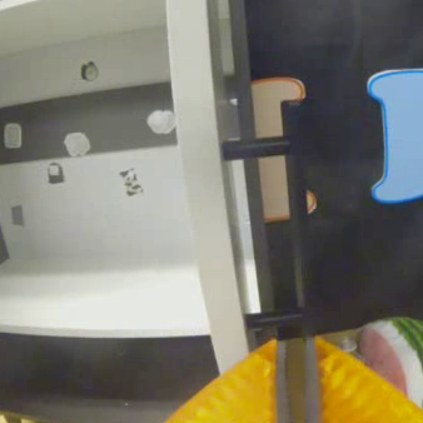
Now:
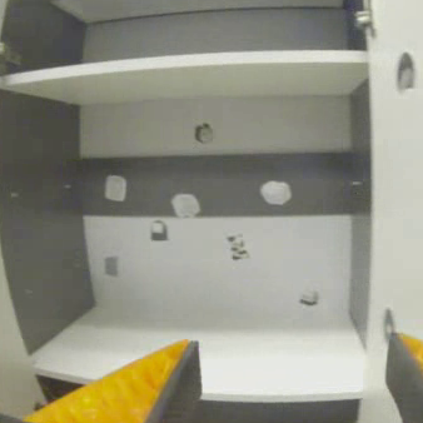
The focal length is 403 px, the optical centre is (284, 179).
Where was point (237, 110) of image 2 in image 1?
[117, 47]
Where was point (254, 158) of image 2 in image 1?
[137, 90]
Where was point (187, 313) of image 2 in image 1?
[90, 255]
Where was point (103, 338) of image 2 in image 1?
[12, 286]
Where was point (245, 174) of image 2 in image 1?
[131, 107]
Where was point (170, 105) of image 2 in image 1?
[57, 50]
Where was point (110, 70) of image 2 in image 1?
out of view
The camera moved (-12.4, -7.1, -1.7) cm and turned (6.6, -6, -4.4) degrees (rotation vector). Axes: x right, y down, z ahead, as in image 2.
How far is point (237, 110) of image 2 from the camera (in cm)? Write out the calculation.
Same point in image 1: (117, 47)
Lens distortion: too large to triangulate
Estimated depth ≈ 71.5 cm
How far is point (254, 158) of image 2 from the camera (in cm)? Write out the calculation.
Same point in image 1: (137, 90)
Lens distortion: too large to triangulate
Estimated depth ≈ 72.5 cm
